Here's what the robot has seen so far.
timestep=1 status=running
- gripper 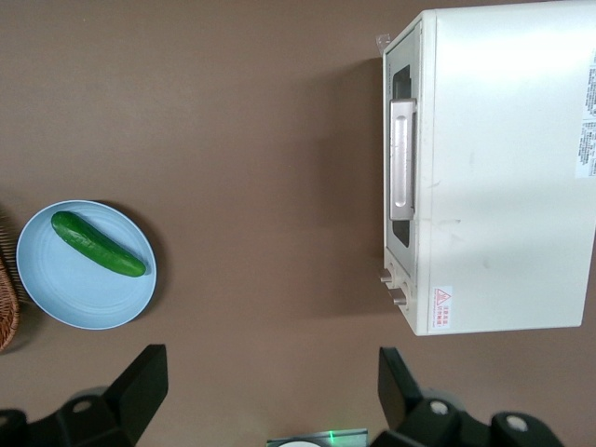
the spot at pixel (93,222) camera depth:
58 cm
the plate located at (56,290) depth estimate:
61 cm
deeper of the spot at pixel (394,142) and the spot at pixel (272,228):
The spot at pixel (272,228)
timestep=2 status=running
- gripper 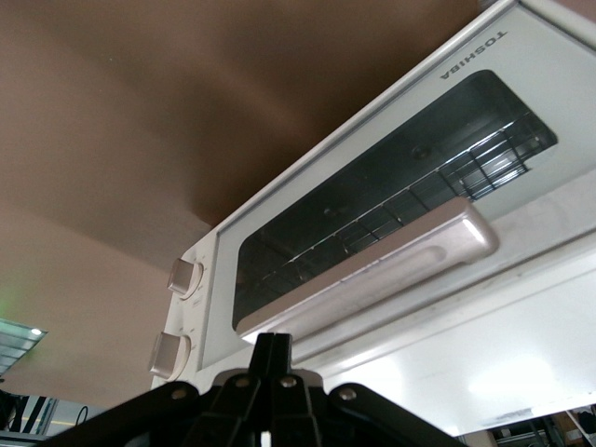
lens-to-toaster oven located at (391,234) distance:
15 cm
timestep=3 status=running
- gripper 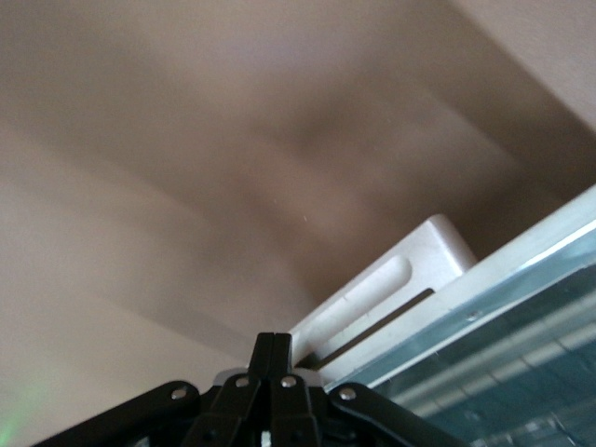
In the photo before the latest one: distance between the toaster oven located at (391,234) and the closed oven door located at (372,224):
7 cm
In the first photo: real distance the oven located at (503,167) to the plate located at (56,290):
70 cm
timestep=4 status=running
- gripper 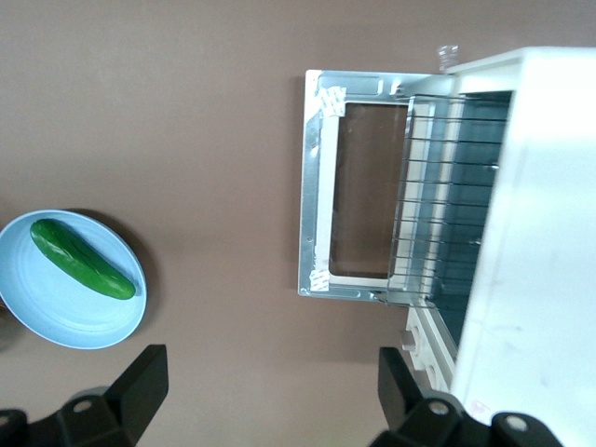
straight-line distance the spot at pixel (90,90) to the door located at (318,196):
32 cm
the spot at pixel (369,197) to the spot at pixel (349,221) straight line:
4 cm
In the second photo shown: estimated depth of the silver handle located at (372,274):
15 cm
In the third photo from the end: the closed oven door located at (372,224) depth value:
22 cm
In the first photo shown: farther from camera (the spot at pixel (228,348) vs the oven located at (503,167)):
The spot at pixel (228,348)
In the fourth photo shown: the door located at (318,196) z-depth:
45 cm
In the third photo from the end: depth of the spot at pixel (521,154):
16 cm
